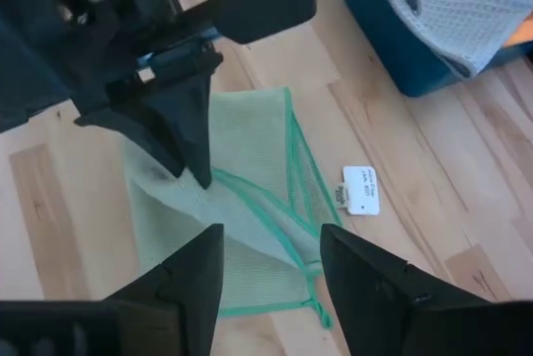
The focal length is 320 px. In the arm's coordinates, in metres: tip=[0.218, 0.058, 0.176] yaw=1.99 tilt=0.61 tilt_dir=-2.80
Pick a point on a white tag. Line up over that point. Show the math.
White tag: at (359, 191)
Spot straight below the gripper: (244, 251)
Error right in the image ≈ 0.116 m
Error up in the image ≈ 0.060 m
Image right, in the arm's axes = (cos(yaw), sin(yaw)) = (cos(1.99), sin(1.99)) = (-0.407, 0.913)
Image up, in the arm's axes = (-sin(yaw), cos(yaw)) = (-0.913, -0.407)
Move = error right × image right + error up × image up = 0.116 × (-0.407, 0.913) + 0.060 × (-0.913, -0.407) = (-0.102, 0.081) m
Target = tip + move = (0.218, 0.058) + (-0.102, 0.081) = (0.116, 0.139) m
Length of the move = √((-0.102)² + 0.081²) = 0.130 m
Lined up to begin with (within 0.02 m)? 0.130 ≥ 0.02, so no
